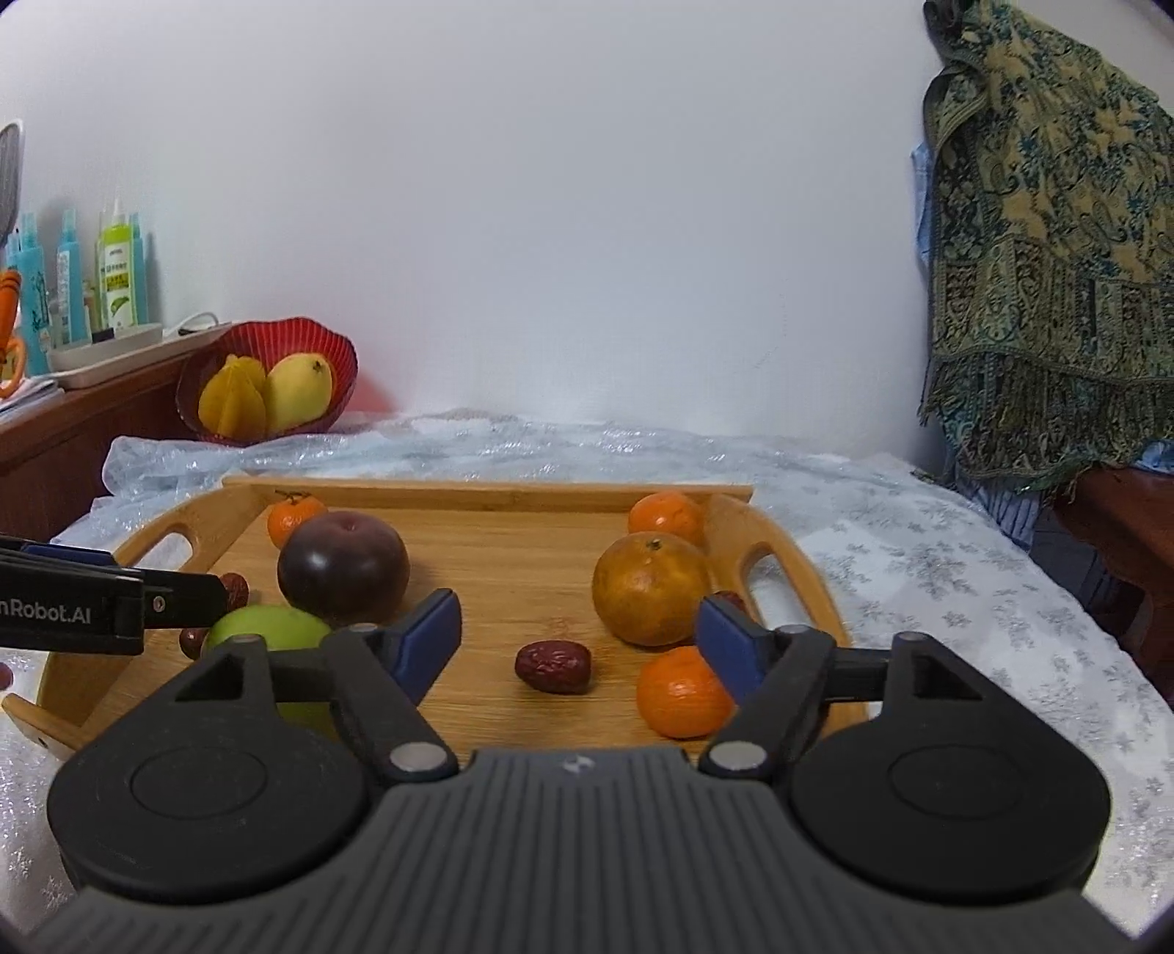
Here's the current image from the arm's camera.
Question: To reach the small tangerine at (683, 694) starting at the dark plum at (343, 567), which would be the wrong way to move in the image, right or left?
Answer: left

Question: To guide a person at the camera from the dark plum at (343, 567) to the small tangerine at (683, 694), do I say go left or right?
Answer: right

